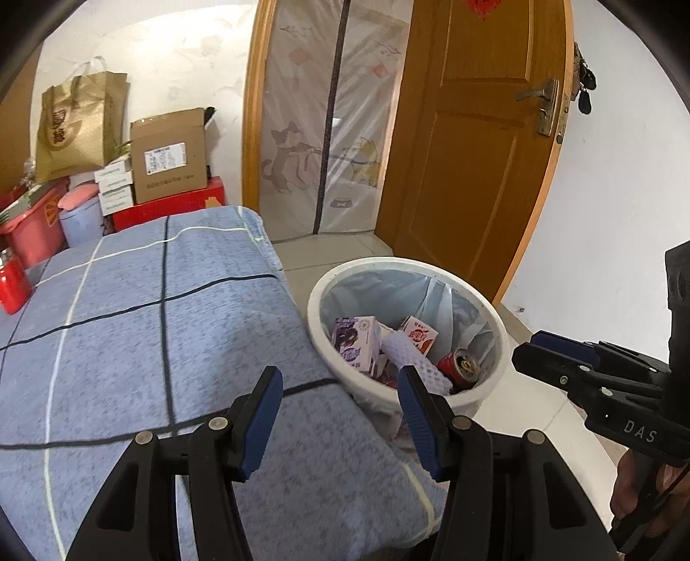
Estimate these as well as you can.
<question>How far apart, point to point, are the point at 193,301 and the point at 399,168? (in m)</question>
<answer>The straight-line distance between the point at 193,301 and the point at 399,168 is 1.340m.</answer>
<question>Estimate the true distance between the point at 298,198 and the point at 458,293. (in m)</question>
<answer>The estimated distance from the point at 458,293 to the point at 298,198 is 1.192m.</answer>
<question>Quick one: depth of the point at 298,198? (in m)</question>
<answer>The depth of the point at 298,198 is 1.342m.</answer>
<question>the point at 458,293 or the point at 193,301 nearer to camera</question>
<answer>In this photo, of the point at 458,293 and the point at 193,301, the one closer to the camera is the point at 193,301.</answer>
<question>What's the z-distance of the point at 535,400 from the camera? (in m)</question>
<answer>The camera depth at the point at 535,400 is 0.788m.</answer>
<question>From the point at 535,400, how far is the point at 237,266? (in m)</question>
<answer>The segment joining the point at 535,400 and the point at 237,266 has a length of 1.103m.</answer>
